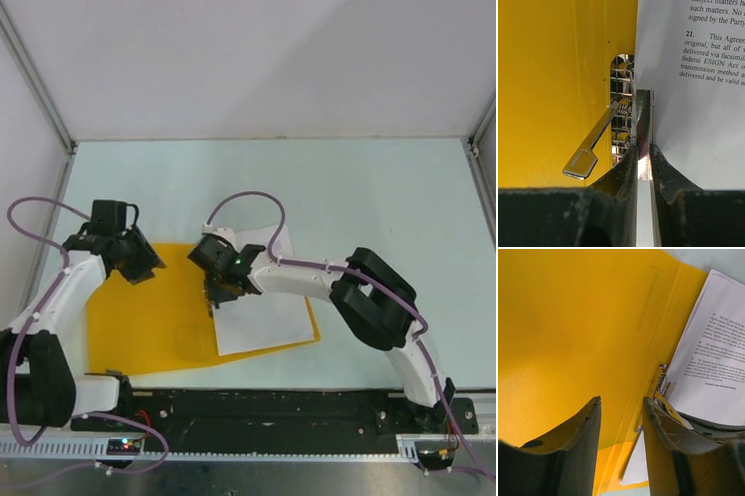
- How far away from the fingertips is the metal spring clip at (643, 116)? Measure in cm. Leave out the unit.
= 2.4
